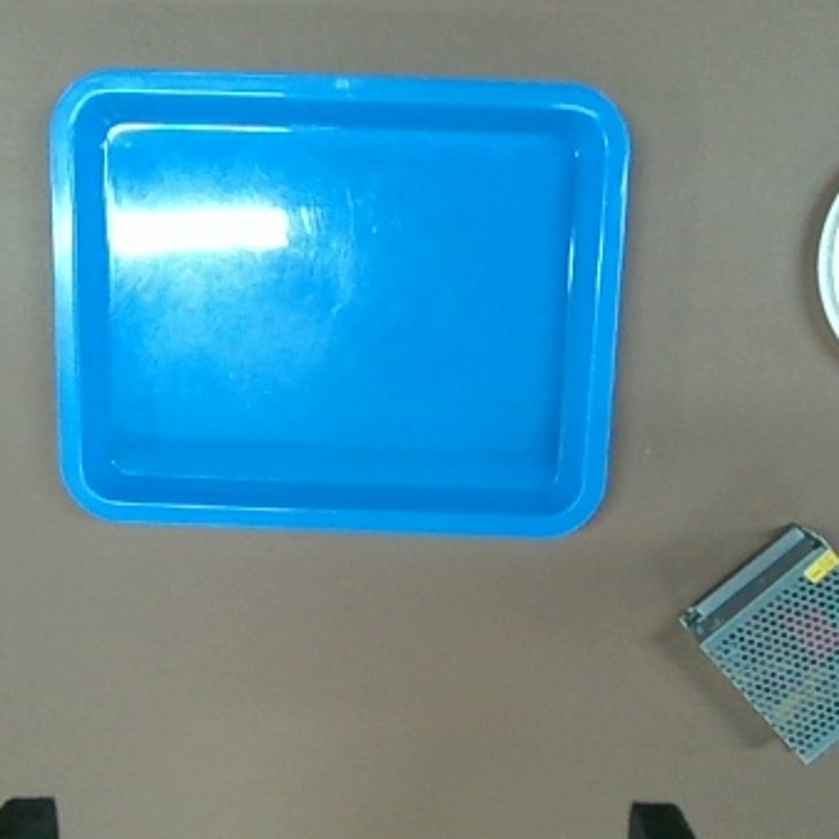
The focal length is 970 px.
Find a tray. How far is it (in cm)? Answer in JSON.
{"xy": [337, 287], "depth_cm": 59.5}
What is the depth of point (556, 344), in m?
0.601
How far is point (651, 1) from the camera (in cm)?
56.2
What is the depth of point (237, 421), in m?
0.611
